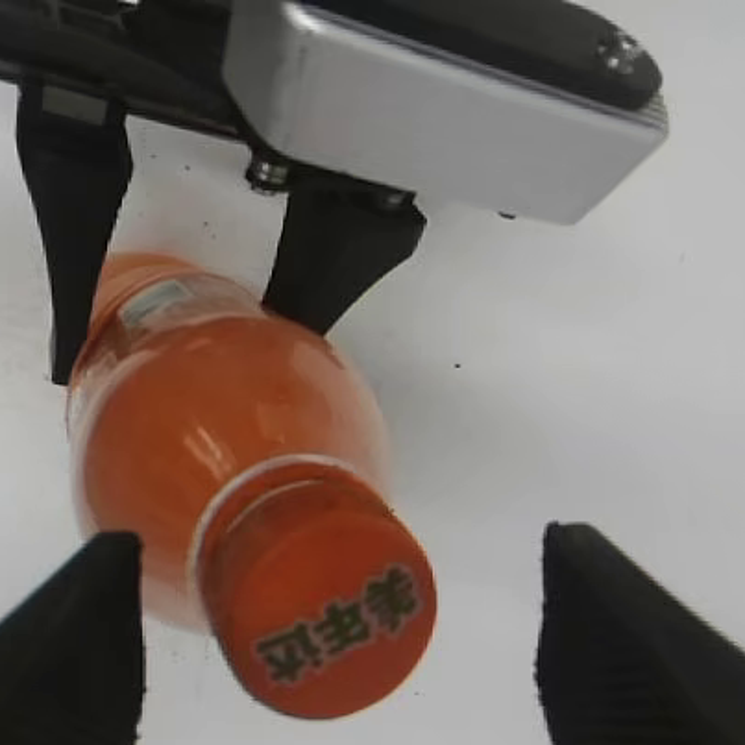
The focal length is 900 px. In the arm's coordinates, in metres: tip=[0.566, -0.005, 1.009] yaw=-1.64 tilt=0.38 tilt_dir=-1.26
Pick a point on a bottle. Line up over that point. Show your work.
Bottle: at (228, 439)
Where the gripper would land: (348, 600)
Error right in the image ≈ -0.006 m
Error up in the image ≈ 0.012 m
Image right, in the arm's axes = (cos(yaw), sin(yaw)) = (cos(-1.64), sin(-1.64)) = (-0.069, -0.998)
Image up, in the arm's axes = (-sin(yaw), cos(yaw)) = (0.998, -0.069)
Move = error right · image right + error up · image up = -0.006 · (-0.069, -0.998) + 0.012 · (0.998, -0.069) = (0.012, 0.005) m
New position = tip + move = (0.566, -0.005) + (0.012, 0.005) = (0.578, 0.000) m
Length of the move = √(0.012² + 0.005²) = 0.013 m
Already lined up (within 0.02 m)? 0.013 < 0.02, so yes
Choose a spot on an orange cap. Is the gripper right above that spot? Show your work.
Orange cap: at (318, 583)
Where the gripper would land: (348, 600)
Error right in the image ≈ -0.005 m
Error up in the image ≈ 0.006 m
Image right, in the arm's axes = (cos(yaw), sin(yaw)) = (cos(-1.64), sin(-1.64)) = (-0.069, -0.998)
Image up, in the arm's axes = (-sin(yaw), cos(yaw)) = (0.998, -0.069)
Move = error right · image right + error up · image up = -0.005 · (-0.069, -0.998) + 0.006 · (0.998, -0.069) = (0.006, 0.005) m
New position = tip + move = (0.566, -0.005) + (0.006, 0.005) = (0.572, 0.000) m
Length of the move = √(0.006² + 0.005²) = 0.008 m
Lined up (within 0.02 m)? 0.008 < 0.02, so yes
